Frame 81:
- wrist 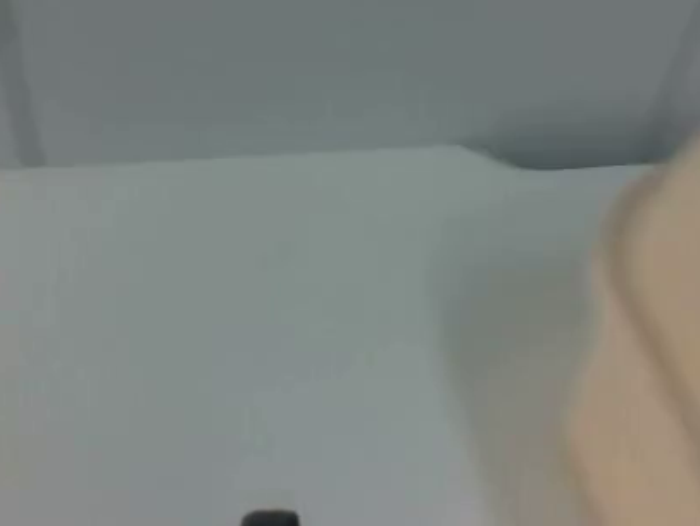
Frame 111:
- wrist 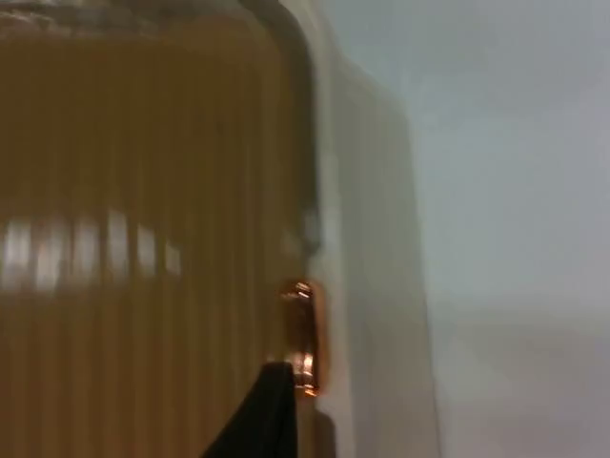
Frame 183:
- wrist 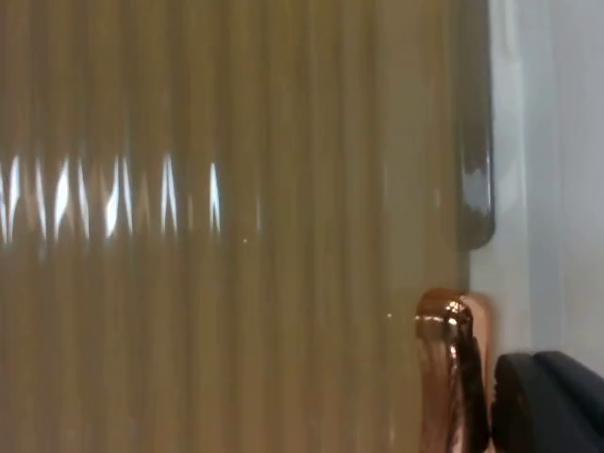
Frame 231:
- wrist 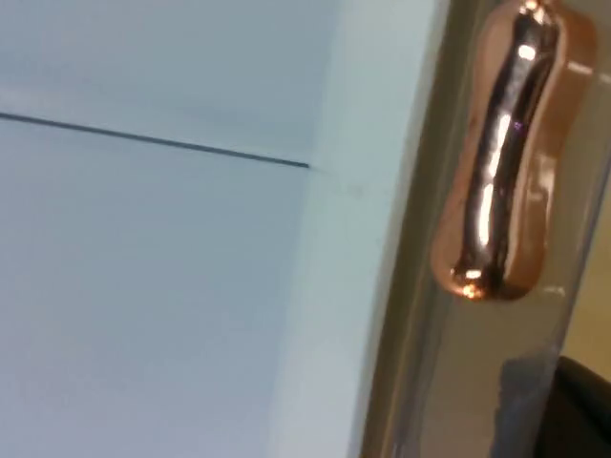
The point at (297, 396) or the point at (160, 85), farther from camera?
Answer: point at (297, 396)
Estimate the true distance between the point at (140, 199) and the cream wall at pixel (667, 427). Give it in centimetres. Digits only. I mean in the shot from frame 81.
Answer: 37
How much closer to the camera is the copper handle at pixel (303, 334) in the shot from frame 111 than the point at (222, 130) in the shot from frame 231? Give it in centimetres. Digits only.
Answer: 17
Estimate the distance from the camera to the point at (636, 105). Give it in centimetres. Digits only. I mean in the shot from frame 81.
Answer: 69
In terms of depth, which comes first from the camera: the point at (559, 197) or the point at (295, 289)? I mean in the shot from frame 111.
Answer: point at (295, 289)
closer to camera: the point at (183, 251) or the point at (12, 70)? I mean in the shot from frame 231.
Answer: point at (12, 70)
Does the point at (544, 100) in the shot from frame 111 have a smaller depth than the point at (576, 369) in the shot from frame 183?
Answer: No
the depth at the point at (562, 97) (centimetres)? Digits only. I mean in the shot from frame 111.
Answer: 31
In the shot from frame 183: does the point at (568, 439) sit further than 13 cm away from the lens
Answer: No
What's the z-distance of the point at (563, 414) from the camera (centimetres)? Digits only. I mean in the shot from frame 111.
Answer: 30
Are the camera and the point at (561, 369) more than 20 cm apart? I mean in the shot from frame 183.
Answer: No
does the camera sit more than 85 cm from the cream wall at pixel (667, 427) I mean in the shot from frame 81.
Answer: No
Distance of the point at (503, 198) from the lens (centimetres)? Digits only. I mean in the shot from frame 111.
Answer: 32
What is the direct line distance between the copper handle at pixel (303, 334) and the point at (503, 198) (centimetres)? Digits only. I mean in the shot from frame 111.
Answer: 16
